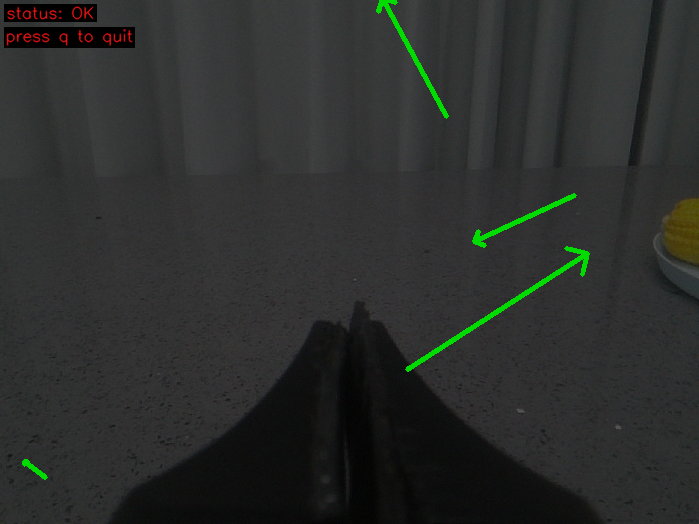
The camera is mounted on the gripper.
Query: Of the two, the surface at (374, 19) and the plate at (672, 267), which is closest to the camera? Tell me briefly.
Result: The plate at (672, 267) is closest.
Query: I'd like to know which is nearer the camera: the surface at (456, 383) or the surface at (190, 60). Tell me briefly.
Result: That's the surface at (456, 383).
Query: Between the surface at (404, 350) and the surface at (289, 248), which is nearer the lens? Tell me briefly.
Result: the surface at (404, 350)
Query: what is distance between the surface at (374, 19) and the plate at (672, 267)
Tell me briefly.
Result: About 526 mm apart.
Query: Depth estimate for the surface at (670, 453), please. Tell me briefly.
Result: Close to 233 mm.
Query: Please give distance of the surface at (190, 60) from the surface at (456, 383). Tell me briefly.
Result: Straight line: 608 mm.
